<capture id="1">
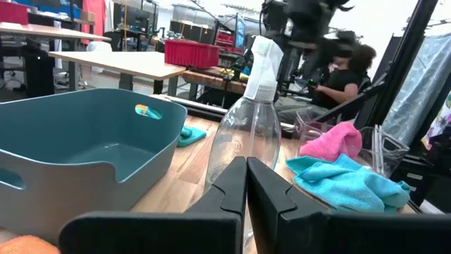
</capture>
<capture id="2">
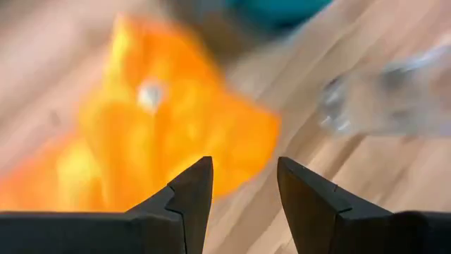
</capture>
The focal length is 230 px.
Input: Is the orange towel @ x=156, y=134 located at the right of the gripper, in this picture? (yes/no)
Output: no
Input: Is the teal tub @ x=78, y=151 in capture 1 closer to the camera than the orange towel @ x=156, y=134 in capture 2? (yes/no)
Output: no
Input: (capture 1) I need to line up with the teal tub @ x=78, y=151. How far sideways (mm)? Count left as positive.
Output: +278
